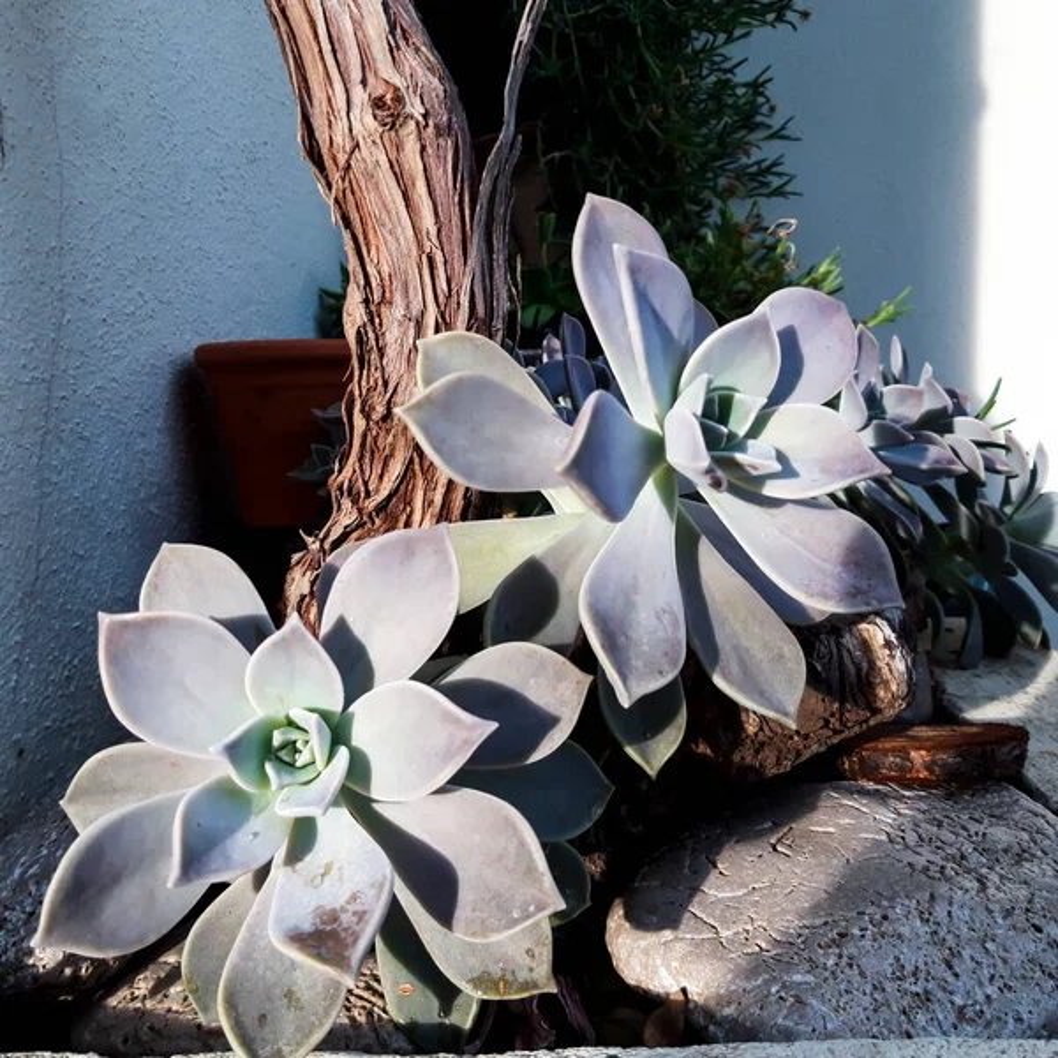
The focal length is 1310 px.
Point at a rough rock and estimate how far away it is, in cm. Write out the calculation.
Pixel: (854, 917)
Opposite edges: (607, 931), (1055, 907)
Apparent span = √((1055 − 607)² + (931 − 907)²) = 449 px
Actual span ≈ 13.9 cm
Distance from the camera = focal length × actual span / apparent span = 1310 × 13.9 / 449 = 40.6 cm
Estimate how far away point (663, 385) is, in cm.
36.2
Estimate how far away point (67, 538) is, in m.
0.467
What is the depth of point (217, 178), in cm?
60.2
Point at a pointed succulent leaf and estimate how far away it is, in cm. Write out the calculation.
Pixel: (637, 596)
Opposite edges: (628, 702), (656, 475)
Apparent span = √((656 − 628)² + (702 − 475)²) = 229 px
Actual span ≈ 6.0 cm
Distance from the camera = focal length × actual span / apparent span = 1310 × 6.0 / 229 = 34.3 cm
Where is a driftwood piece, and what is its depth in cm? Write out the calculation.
Pixel: (827, 704)
Opposite edges: (697, 757), (914, 646)
Apparent span = √((914 − 697)² + (757 − 646)²) = 244 px
Actual span ≈ 8.1 cm
Distance from the camera = focal length × actual span / apparent span = 1310 × 8.1 / 244 = 43.5 cm
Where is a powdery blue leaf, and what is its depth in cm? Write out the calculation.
Pixel: (607, 288)
Opposite edges: (598, 196), (637, 420)
Apparent span = √((637 − 598)² + (420 − 196)²) = 227 px
Actual span ≈ 6.3 cm
Distance from the camera = focal length × actual span / apparent span = 1310 × 6.3 / 227 = 36.4 cm
